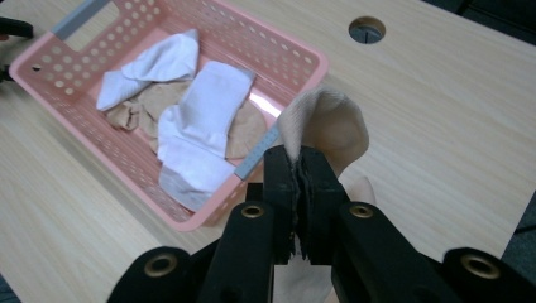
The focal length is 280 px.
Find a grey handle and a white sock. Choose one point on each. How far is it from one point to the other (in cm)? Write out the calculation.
Grey handle: at (81, 15), depth ≈ 33.0 cm
White sock: at (194, 123), depth ≈ 32.2 cm
Offset across the image ≈ 19.2 cm
Depth offset = 33.0 - 32.2 = 0.8 cm
Distance = √(offset across the image² + depth offset²) = √(19.2² + 0.8²) = 19.2 cm
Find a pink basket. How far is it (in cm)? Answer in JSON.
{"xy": [56, 71], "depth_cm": 33.9}
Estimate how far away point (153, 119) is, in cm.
33.9
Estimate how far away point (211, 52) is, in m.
0.383
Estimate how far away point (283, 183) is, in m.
0.084
